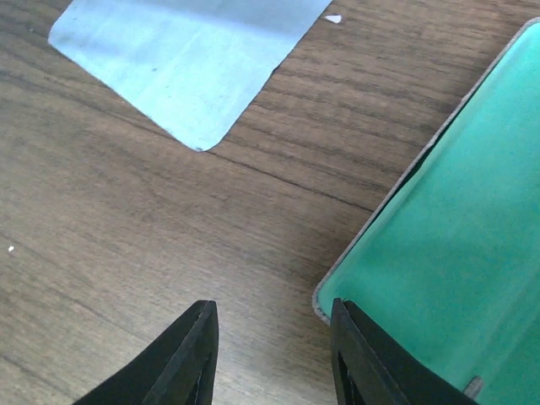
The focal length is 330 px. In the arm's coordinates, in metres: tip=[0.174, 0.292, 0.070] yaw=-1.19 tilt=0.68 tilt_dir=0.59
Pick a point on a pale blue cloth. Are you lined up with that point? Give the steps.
Pale blue cloth: pixel (190, 62)
Going straight down, the gripper lands at: (294, 305)
Error right in the picture ≈ -0.056 m
Error up in the picture ≈ 0.129 m
Picture right, in the arm's axes = (cos(yaw), sin(yaw)) = (cos(-1.19), sin(-1.19)) = (0.372, -0.928)
Picture up, in the arm's axes = (-sin(yaw), cos(yaw)) = (0.928, 0.372)
Move = error right × picture right + error up × picture up = -0.056 × (0.372, -0.928) + 0.129 × (0.928, 0.372) = (0.099, 0.100) m
New position = tip + move = (0.174, 0.292) + (0.099, 0.100) = (0.273, 0.392) m
Length of the move = √(0.099² + 0.100²) = 0.141 m
Lined up (within 0.02 m)? 0.141 ≥ 0.02, so no
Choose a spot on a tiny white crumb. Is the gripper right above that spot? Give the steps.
Tiny white crumb: pixel (334, 18)
Going straight down, the gripper lands at: (294, 305)
Error right in the picture ≈ 0.025 m
Error up in the picture ≈ 0.147 m
Picture right, in the arm's axes = (cos(yaw), sin(yaw)) = (cos(-1.19), sin(-1.19)) = (0.372, -0.928)
Picture up, in the arm's axes = (-sin(yaw), cos(yaw)) = (0.928, 0.372)
Move = error right × picture right + error up × picture up = 0.025 × (0.372, -0.928) + 0.147 × (0.928, 0.372) = (0.146, 0.031) m
New position = tip + move = (0.174, 0.292) + (0.146, 0.031) = (0.320, 0.323) m
Length of the move = √(0.146² + 0.031²) = 0.149 m
Lined up (within 0.02 m)? 0.149 ≥ 0.02, so no
